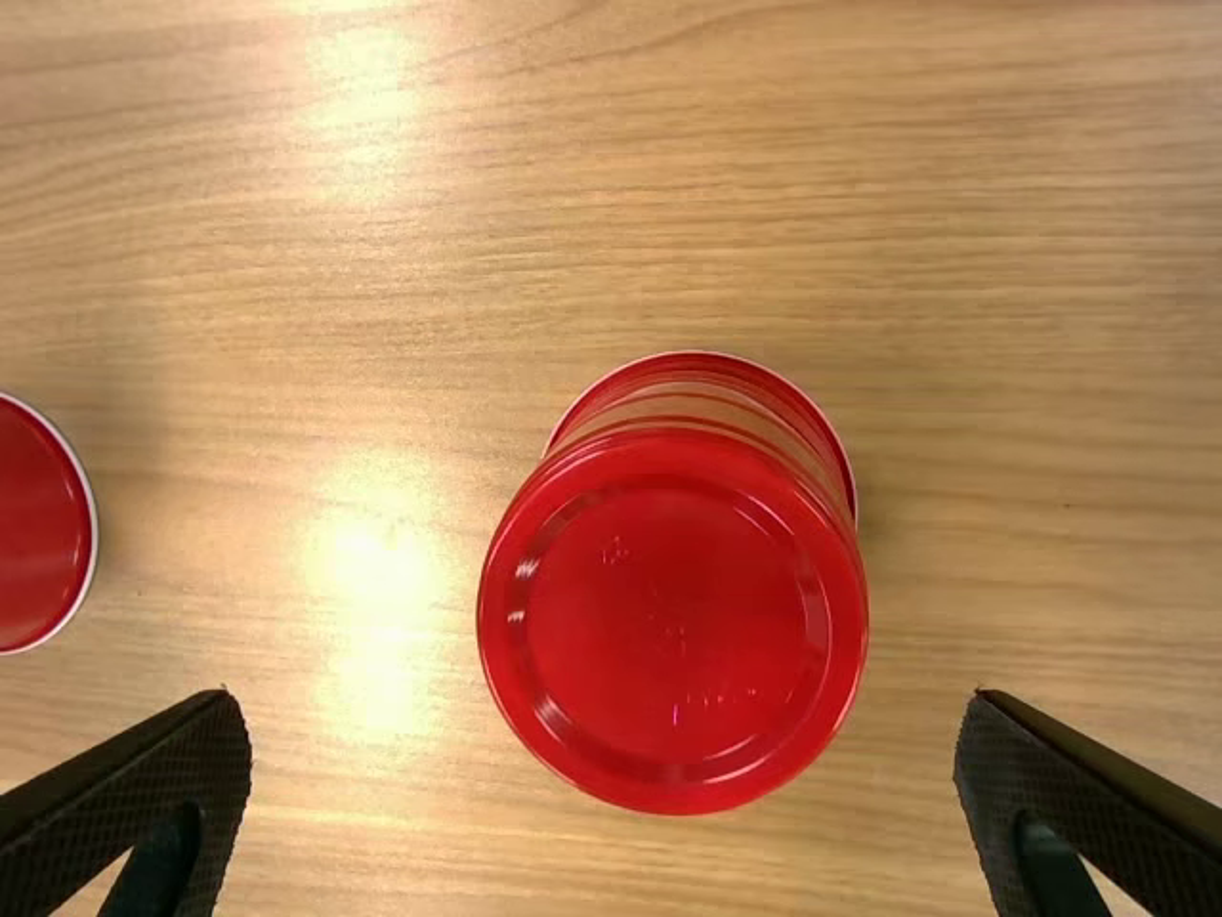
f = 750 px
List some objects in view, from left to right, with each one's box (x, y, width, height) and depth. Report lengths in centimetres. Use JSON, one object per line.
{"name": "red plastic cup", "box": [0, 394, 97, 261], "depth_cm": 24.6}
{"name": "red plastic cup", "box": [477, 353, 390, 461], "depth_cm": 11.5}

